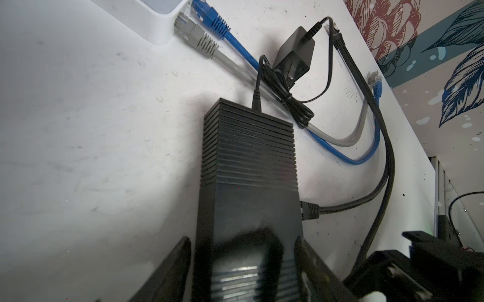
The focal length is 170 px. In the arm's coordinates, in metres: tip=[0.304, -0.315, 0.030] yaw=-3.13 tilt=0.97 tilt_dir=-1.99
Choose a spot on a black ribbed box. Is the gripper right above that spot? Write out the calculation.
Black ribbed box: pixel (249, 227)
Going straight down, the gripper lands at: (239, 245)
Error right in the image ≈ 0.002 m
Error up in the image ≈ 0.009 m
Image right, in the arm's axes = (cos(yaw), sin(yaw)) = (cos(-3.13), sin(-3.13)) = (-1.000, -0.012)
Image up, in the arm's axes = (-sin(yaw), cos(yaw)) = (0.012, -1.000)
Move = error right × image right + error up × image up = 0.002 × (-1.000, -0.012) + 0.009 × (0.012, -1.000) = (-0.002, -0.009) m
Target = tip + move = (0.304, -0.315) + (-0.002, -0.009) = (0.302, -0.324) m
Length of the move = √((-0.002)² + (-0.009)²) = 0.009 m
Lined up (within 0.02 m)? 0.009 < 0.02, so yes
